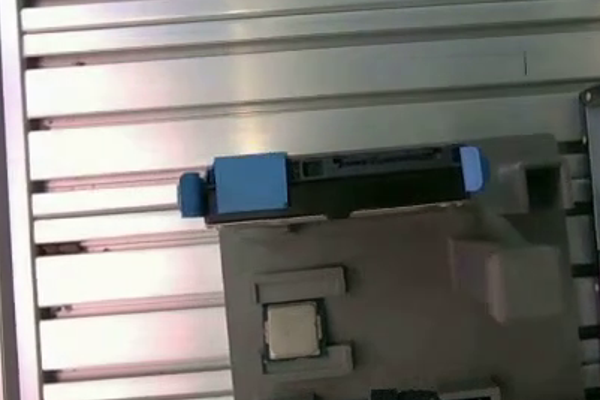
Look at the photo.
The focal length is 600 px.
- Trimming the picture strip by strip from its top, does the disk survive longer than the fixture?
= no
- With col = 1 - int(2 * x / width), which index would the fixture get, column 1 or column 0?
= column 0
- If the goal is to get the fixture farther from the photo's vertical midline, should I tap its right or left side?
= left
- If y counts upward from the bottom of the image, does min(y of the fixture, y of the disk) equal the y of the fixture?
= yes
